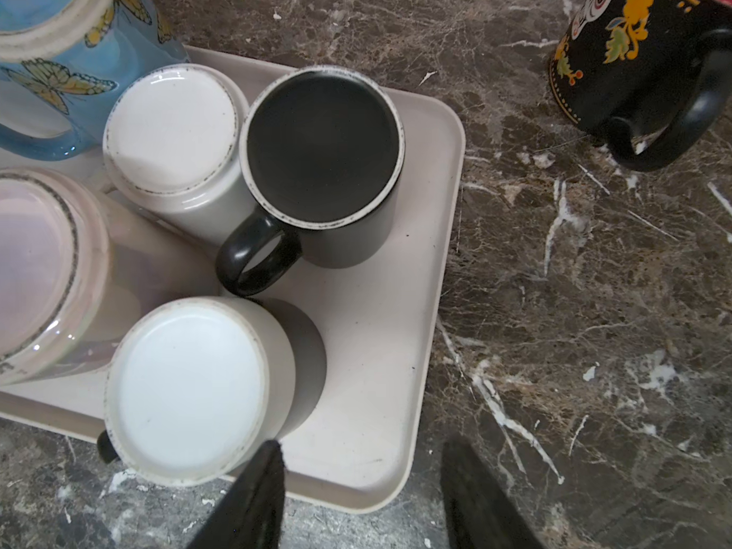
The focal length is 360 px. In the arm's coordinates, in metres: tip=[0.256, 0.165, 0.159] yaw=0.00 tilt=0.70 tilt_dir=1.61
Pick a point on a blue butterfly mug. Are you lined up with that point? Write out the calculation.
Blue butterfly mug: at (59, 25)
Going straight down, the gripper lands at: (367, 389)
Offset right in the image: about -0.139 m
Offset up in the image: about 0.160 m
Image right, in the arm's axes = (cos(yaw), sin(yaw)) = (cos(0.00), sin(0.00)) = (1.000, 0.000)
Image up, in the arm's axes = (-sin(yaw), cos(yaw)) = (0.000, 1.000)
Move = offset right * image right + offset up * image up = -0.139 * (1.000, 0.000) + 0.160 * (0.000, 1.000) = (-0.139, 0.160) m
Target = tip + move = (0.256, 0.165) + (-0.139, 0.160) = (0.117, 0.325) m
Distance to move = sqrt((-0.139)^2 + 0.160^2) = 0.212 m
Lined up (within 0.02 m)? 0.212 >= 0.02, so no
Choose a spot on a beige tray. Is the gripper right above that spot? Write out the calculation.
Beige tray: at (369, 305)
Going straight down, the gripper lands at: (367, 389)
Offset right in the image: about 0.002 m
Offset up in the image: about 0.052 m
Image right, in the arm's axes = (cos(yaw), sin(yaw)) = (cos(0.00), sin(0.00)) = (1.000, 0.000)
Image up, in the arm's axes = (-sin(yaw), cos(yaw)) = (0.000, 1.000)
Move = offset right * image right + offset up * image up = 0.002 * (1.000, 0.000) + 0.052 * (0.000, 1.000) = (0.002, 0.052) m
Target = tip + move = (0.256, 0.165) + (0.002, 0.052) = (0.258, 0.217) m
Distance to move = sqrt(0.002^2 + 0.052^2) = 0.052 m
Lined up (within 0.02 m)? 0.052 >= 0.02, so no
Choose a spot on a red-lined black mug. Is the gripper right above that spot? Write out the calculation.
Red-lined black mug: at (690, 8)
Going straight down, the gripper lands at: (367, 389)
Offset right in the image: about 0.163 m
Offset up in the image: about 0.179 m
Image right, in the arm's axes = (cos(yaw), sin(yaw)) = (cos(0.00), sin(0.00)) = (1.000, 0.000)
Image up, in the arm's axes = (-sin(yaw), cos(yaw)) = (0.000, 1.000)
Move = offset right * image right + offset up * image up = 0.163 * (1.000, 0.000) + 0.179 * (0.000, 1.000) = (0.163, 0.179) m
Target = tip + move = (0.256, 0.165) + (0.163, 0.179) = (0.419, 0.344) m
Distance to move = sqrt(0.163^2 + 0.179^2) = 0.242 m
Lined up (within 0.02 m)? 0.242 >= 0.02, so no
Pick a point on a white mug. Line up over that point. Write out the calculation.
White mug: at (172, 129)
Going straight down, the gripper lands at: (367, 389)
Offset right in the image: about -0.102 m
Offset up in the image: about 0.131 m
Image right, in the arm's axes = (cos(yaw), sin(yaw)) = (cos(0.00), sin(0.00)) = (1.000, 0.000)
Image up, in the arm's axes = (-sin(yaw), cos(yaw)) = (0.000, 1.000)
Move = offset right * image right + offset up * image up = -0.102 * (1.000, 0.000) + 0.131 * (0.000, 1.000) = (-0.102, 0.131) m
Target = tip + move = (0.256, 0.165) + (-0.102, 0.131) = (0.154, 0.296) m
Distance to move = sqrt((-0.102)^2 + 0.131^2) = 0.166 m
Lined up to begin with (within 0.02 m)? 0.166 >= 0.02, so no
